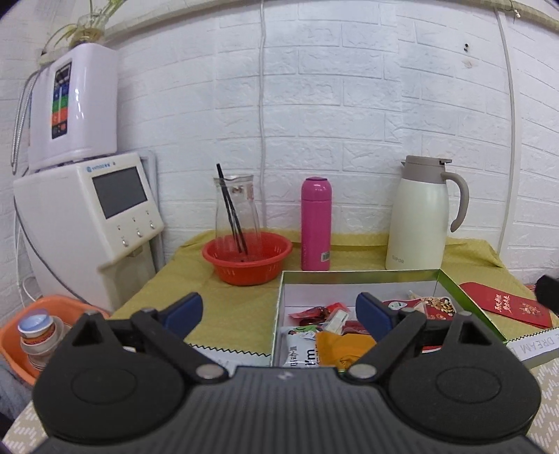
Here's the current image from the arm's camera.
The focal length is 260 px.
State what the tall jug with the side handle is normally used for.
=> It is normally used to keep drinks hot or cold and to pour them.
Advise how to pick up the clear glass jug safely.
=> Grip gently and keep it upright
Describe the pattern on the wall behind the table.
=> White brick pattern
What's the depth to the pink bottle at column 316, row 224? Answer in centimetres. No need to be exact.
=> 53 centimetres
How far into the scene is the shallow green-rimmed box at column 458, row 292, counting from the camera? Answer in centimetres. No need to be exact.
=> 34 centimetres
